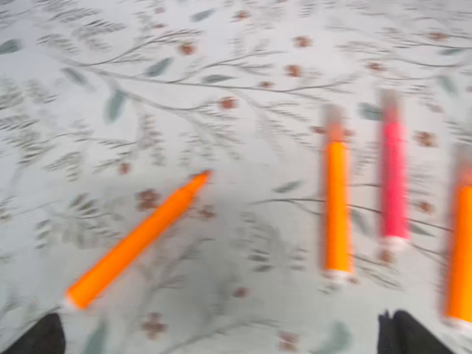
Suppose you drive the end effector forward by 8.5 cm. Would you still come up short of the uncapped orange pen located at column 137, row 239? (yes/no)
yes
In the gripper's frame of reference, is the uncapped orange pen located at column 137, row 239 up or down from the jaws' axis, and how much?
6.2 cm down
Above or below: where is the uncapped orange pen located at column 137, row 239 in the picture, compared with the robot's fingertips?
above
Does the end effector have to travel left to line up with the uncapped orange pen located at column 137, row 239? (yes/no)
yes
